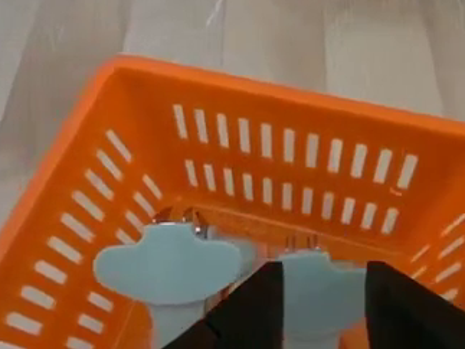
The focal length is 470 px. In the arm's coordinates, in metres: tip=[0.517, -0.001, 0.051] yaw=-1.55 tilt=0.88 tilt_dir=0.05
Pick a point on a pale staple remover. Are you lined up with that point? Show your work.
Pale staple remover: at (311, 315)
Going straight down, the gripper lands at: (322, 282)
Gap right in the picture ≈ -0.002 m
Gap up in the picture ≈ -0.006 m
Picture right, in the arm's axes = (cos(yaw), sin(yaw)) = (cos(-1.55), sin(-1.55)) = (0.021, -1.000)
Picture up, in the arm's axes = (-sin(yaw), cos(yaw)) = (1.000, 0.021)
Move = gap right × picture right + gap up × picture up = -0.002 × (0.021, -1.000) + (-0.006) × (1.000, 0.021) = (-0.006, 0.002) m
New position = tip + move = (0.517, -0.001) + (-0.006, 0.002) = (0.511, 0.001) m
Distance to move = √((-0.006)² + 0.002²) = 0.006 m
Lined up (within 0.02 m)? 0.006 < 0.02, so yes
